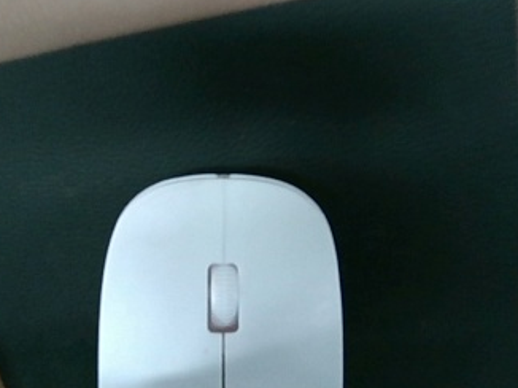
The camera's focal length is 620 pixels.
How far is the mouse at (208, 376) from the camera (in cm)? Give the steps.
Real size ≈ 5.6 cm
Edge pixels: (99, 376), (342, 376)
Apparent size = 342 − 99 = 243 px
Depth = focal length × real size ÷ apparent size = 620 × 5.6 ÷ 243 = 14.3 cm
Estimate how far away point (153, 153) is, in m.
0.162
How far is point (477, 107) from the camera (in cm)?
15.6
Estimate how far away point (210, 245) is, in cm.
14.2
